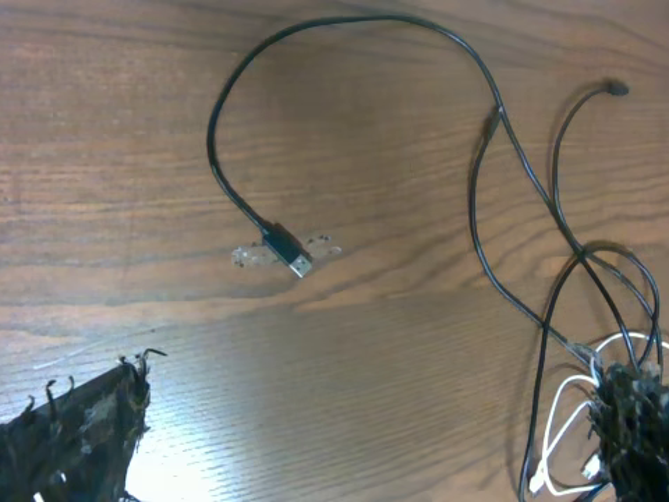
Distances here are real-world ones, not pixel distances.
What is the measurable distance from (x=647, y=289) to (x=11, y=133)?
0.56 meters

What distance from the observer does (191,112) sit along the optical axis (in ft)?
1.06

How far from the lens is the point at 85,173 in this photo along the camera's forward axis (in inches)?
11.96

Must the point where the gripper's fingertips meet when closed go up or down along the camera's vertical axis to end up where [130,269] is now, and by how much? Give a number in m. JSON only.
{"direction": "up", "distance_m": 0.022}

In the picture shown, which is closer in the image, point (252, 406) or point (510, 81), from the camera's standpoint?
point (252, 406)

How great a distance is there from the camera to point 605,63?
430 millimetres

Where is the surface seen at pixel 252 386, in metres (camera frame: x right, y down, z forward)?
(-0.059, 0.100, 0.336)

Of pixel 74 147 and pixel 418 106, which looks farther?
pixel 418 106

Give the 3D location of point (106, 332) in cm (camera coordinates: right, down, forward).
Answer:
(-15.1, 5.4, 30.8)

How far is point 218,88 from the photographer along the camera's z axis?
327mm

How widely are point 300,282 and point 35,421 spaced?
27.2 centimetres

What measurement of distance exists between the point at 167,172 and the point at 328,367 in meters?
0.18

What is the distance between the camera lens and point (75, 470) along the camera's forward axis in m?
0.08

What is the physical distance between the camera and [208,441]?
0.33 meters

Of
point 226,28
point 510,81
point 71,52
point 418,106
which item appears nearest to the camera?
point 71,52

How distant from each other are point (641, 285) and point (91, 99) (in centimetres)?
51.6

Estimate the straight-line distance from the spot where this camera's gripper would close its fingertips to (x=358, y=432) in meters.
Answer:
0.29

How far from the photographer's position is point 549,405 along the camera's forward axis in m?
0.41

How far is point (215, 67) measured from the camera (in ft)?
1.07

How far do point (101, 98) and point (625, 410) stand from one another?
0.33m

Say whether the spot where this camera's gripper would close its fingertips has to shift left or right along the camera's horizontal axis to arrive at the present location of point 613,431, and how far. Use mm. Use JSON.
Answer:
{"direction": "right", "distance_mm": 50}

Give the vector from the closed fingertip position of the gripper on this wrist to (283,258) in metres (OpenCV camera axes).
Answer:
(-0.042, -0.029, 0.241)

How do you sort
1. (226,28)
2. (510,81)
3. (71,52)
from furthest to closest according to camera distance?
1. (510,81)
2. (226,28)
3. (71,52)

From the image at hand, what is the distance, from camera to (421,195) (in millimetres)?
373

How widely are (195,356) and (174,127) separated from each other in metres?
0.16

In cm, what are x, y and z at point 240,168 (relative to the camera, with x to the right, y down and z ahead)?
(-6.7, -6.0, 33.2)
